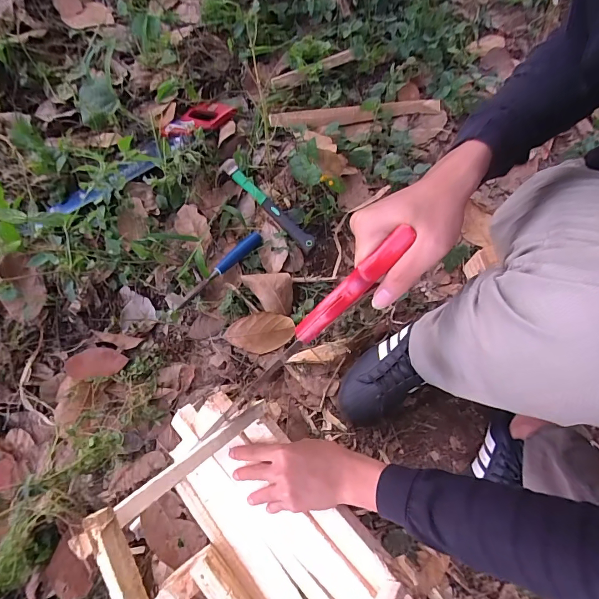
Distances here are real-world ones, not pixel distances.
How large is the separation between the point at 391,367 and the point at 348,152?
0.422m

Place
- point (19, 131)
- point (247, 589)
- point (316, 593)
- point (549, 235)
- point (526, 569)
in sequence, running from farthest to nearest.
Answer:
point (19, 131) → point (247, 589) → point (316, 593) → point (526, 569) → point (549, 235)

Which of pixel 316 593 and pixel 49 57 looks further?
pixel 49 57

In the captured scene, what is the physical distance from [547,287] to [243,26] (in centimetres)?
82.6

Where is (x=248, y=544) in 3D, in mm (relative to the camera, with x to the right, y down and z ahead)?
(-75, 362, 550)

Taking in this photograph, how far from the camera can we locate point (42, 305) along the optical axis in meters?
0.651

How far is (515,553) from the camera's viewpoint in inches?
12.35

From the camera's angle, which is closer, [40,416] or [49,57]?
[40,416]

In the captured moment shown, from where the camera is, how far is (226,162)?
2.461 feet

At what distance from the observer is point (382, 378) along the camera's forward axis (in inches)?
24.44

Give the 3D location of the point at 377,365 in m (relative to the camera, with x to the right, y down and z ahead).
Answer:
(0.133, 0.112, 0.636)

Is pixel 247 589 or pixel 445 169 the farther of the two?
pixel 247 589

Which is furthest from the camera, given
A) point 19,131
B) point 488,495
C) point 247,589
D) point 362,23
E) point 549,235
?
point 362,23

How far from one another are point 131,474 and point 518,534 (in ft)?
1.759

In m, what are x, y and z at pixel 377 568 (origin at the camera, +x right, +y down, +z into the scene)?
(0.093, 0.320, 0.443)

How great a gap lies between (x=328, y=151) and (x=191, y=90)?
291 mm

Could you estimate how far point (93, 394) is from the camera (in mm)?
615

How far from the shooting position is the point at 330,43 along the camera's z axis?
788mm

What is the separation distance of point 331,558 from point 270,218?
0.556 metres

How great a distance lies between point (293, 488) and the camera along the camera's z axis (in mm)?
416

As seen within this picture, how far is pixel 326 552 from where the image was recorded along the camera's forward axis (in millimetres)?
487

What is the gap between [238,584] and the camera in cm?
54.4

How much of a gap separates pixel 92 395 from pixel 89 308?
159 mm
